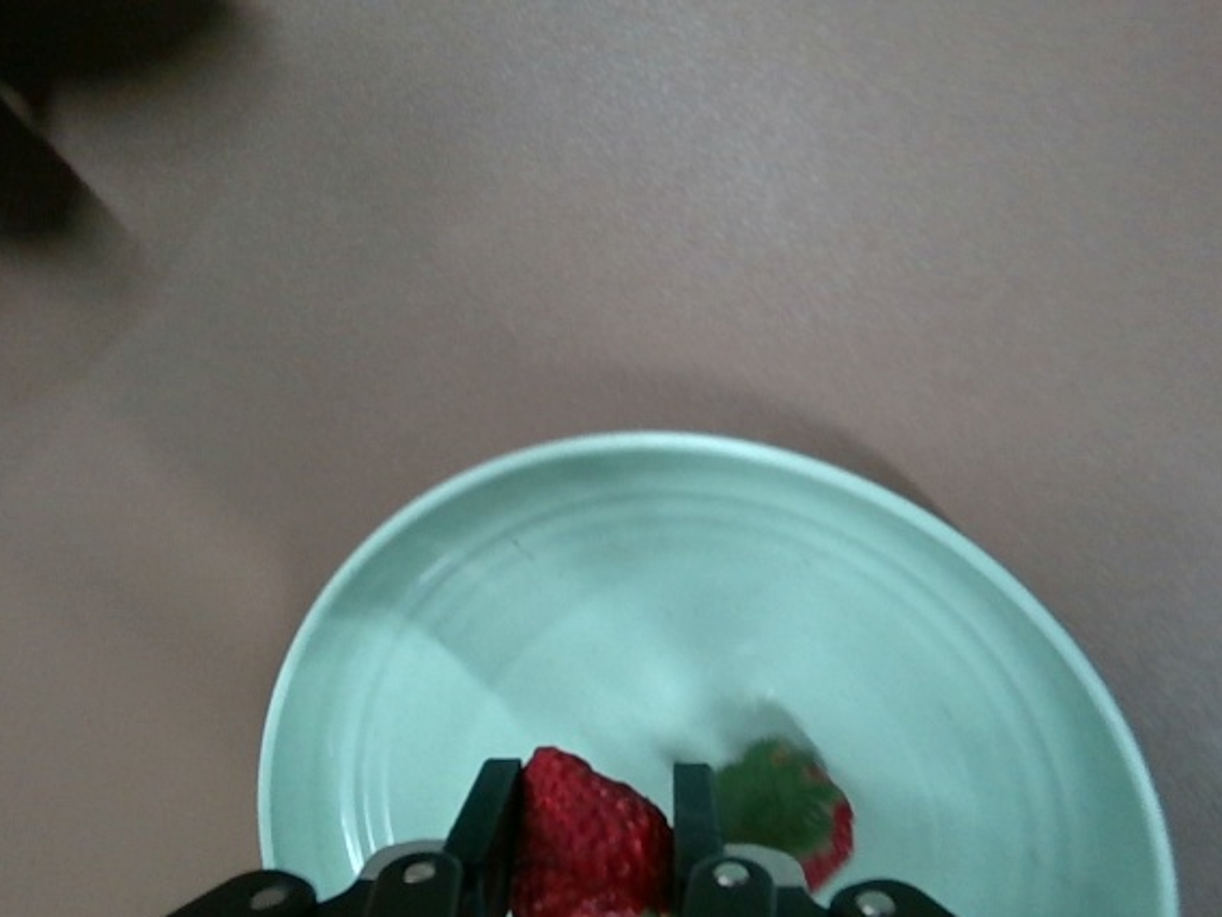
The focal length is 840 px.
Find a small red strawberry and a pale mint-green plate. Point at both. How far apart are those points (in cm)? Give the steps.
Small red strawberry: pixel (782, 801), depth ≈ 18.0 cm
Pale mint-green plate: pixel (633, 601), depth ≈ 19.3 cm
Offset across the image ≈ 5.3 cm
Depth offset = 19.3 - 18.0 = 1.3 cm
Total distance = √(offset across the image² + depth offset²) = √(5.3² + 1.3²) = 5.5 cm
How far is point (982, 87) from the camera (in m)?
0.162
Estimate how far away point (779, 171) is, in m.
0.173
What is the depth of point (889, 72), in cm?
16.5
